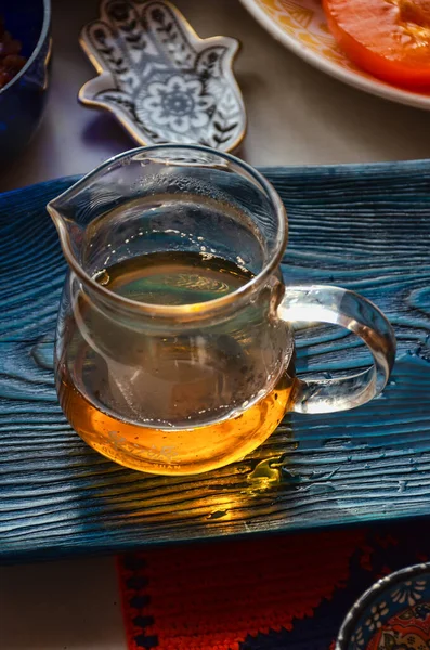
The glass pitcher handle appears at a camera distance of 434 mm.
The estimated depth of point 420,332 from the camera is 527 mm.
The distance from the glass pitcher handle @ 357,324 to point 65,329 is 103 mm.
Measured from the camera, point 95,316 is 434 mm away.
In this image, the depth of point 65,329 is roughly 456 mm.
